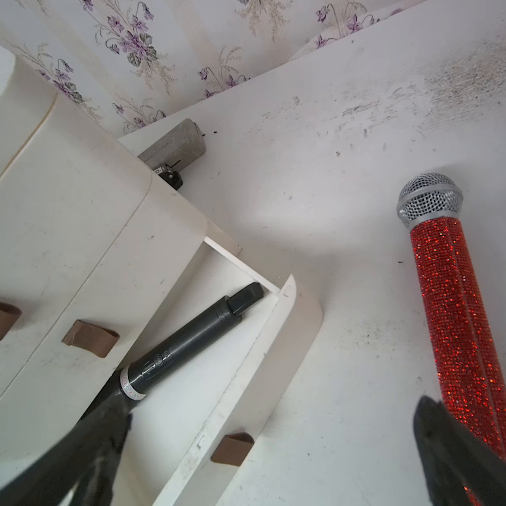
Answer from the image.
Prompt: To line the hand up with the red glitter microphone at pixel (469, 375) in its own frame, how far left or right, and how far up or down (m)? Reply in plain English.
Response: To center the red glitter microphone at pixel (469, 375) on the tool axis, the gripper moves 0.14 m to the right and 0.07 m down.

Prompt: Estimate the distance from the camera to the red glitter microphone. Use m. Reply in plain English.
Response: Estimated at 0.19 m.

